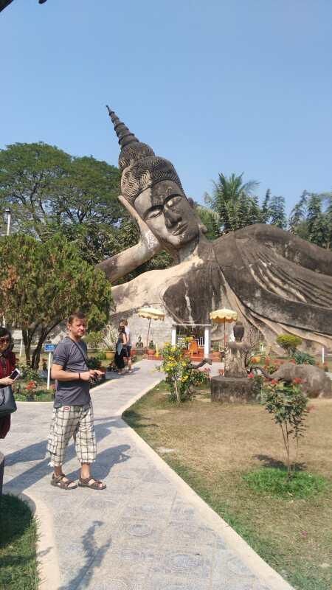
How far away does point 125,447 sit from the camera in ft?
17.3

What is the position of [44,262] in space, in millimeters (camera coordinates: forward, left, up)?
(10070, 2504, 677)

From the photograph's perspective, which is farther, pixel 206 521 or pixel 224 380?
pixel 224 380

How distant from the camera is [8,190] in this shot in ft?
93.4

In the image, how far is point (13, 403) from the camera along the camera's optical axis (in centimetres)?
335

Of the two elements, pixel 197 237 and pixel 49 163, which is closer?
pixel 197 237

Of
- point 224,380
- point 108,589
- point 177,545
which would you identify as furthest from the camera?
point 224,380

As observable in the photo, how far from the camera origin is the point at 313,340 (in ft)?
54.9

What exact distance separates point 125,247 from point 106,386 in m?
18.2

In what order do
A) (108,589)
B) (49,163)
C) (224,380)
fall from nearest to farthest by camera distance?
(108,589)
(224,380)
(49,163)

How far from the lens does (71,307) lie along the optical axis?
10.0 meters

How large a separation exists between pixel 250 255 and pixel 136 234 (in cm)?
1039

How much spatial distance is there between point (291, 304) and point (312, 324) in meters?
1.01

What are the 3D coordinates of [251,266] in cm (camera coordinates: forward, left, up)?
(1798, -317, 105)

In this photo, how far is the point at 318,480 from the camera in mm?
4215

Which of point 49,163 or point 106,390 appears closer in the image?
point 106,390

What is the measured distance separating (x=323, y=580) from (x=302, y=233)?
3111 cm

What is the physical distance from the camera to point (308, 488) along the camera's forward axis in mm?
4043

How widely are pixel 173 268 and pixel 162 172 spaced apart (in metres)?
3.85

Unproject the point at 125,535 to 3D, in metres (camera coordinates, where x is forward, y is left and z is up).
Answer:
(3.07, 0.26, -1.52)

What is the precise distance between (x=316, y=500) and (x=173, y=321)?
1426 cm

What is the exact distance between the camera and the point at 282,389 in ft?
14.5

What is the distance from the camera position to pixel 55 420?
3951 mm
